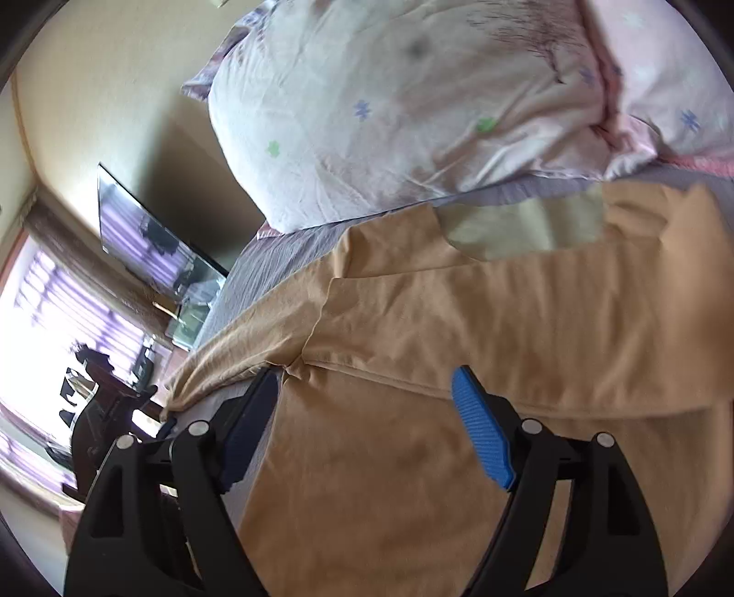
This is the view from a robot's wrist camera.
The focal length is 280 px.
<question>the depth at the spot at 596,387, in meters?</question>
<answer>Maybe 0.117 m.</answer>
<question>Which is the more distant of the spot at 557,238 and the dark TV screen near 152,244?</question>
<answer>The dark TV screen near 152,244.</answer>
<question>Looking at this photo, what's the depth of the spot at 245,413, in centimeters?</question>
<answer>Its depth is about 8.5 cm.</answer>
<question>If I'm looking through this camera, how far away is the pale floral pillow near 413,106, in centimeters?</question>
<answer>That's 18.8 cm.</answer>
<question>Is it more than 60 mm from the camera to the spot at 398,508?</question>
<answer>Yep.</answer>
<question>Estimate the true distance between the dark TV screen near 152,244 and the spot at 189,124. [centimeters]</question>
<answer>I'd say 269.4 cm.</answer>
